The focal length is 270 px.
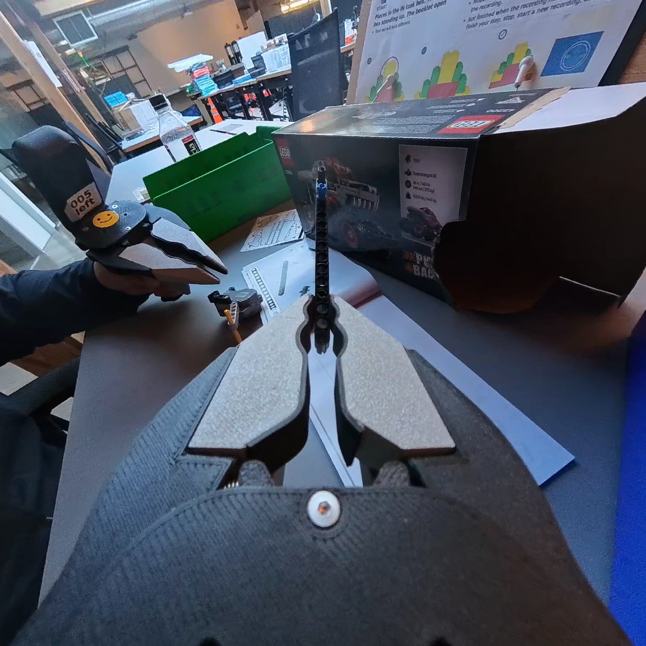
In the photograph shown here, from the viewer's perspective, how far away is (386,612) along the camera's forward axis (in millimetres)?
39

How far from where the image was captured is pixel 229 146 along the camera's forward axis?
0.606m

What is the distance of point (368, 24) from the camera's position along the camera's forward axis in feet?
1.145

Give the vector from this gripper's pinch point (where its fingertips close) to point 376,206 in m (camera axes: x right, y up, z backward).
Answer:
(0.051, 0.098, -0.106)

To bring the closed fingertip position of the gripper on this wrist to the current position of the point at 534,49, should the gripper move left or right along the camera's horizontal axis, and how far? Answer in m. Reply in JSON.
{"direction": "right", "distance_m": 0.182}

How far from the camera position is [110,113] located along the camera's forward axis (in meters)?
4.703

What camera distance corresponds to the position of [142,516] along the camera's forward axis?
5.2cm

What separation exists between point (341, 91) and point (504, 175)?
1586 mm

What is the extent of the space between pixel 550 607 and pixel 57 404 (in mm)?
642

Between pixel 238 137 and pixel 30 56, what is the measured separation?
5.040 meters

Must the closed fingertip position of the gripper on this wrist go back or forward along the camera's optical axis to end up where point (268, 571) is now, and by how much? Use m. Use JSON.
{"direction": "back", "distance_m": 0.110}

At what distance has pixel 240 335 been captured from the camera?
31.2 centimetres

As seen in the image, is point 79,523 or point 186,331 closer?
point 79,523

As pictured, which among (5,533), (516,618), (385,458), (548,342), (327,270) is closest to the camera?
(516,618)

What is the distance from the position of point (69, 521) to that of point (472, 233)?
1.317 feet

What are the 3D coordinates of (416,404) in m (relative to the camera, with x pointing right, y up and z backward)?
(0.026, -0.023, -0.075)

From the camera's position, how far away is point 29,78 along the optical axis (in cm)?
408.9

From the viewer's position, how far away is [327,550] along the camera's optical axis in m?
0.045

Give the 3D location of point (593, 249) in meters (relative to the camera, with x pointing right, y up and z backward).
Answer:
(0.203, 0.055, -0.204)

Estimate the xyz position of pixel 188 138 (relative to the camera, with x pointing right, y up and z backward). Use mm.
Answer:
(-288, 398, -583)

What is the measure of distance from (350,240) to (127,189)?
1.123 meters

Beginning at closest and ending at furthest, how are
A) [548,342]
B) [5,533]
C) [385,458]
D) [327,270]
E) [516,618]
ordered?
1. [516,618]
2. [385,458]
3. [327,270]
4. [548,342]
5. [5,533]

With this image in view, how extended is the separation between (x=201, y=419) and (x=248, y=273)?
0.350 metres

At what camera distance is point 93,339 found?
393 mm

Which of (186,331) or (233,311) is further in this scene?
(186,331)

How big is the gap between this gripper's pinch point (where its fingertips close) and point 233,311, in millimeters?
166
